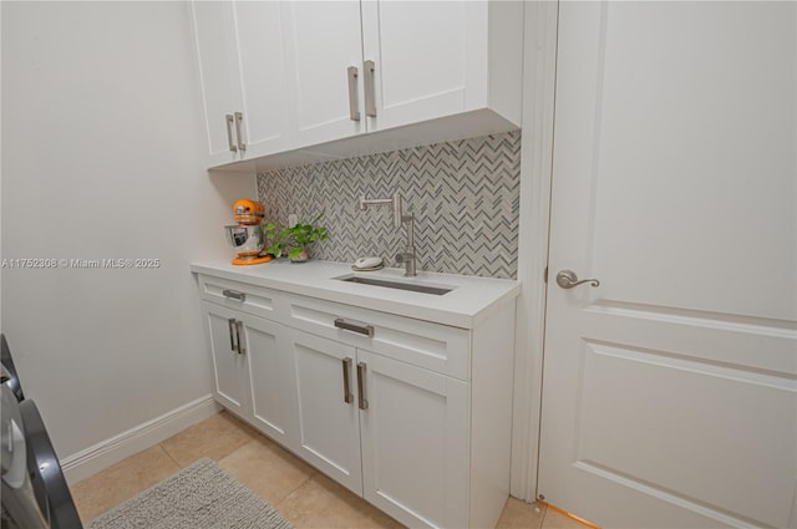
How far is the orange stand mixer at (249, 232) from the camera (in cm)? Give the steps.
Edges: (242, 198), (252, 264)
Physical size ≈ 36.9 cm
Size in the image = √((252 − 242)² + (264 − 198)²) = 67 px
Focal length ≈ 350 px
Depth = focal length × physical size ÷ size in the image = 350 × 36.9 ÷ 67 = 192.8 cm
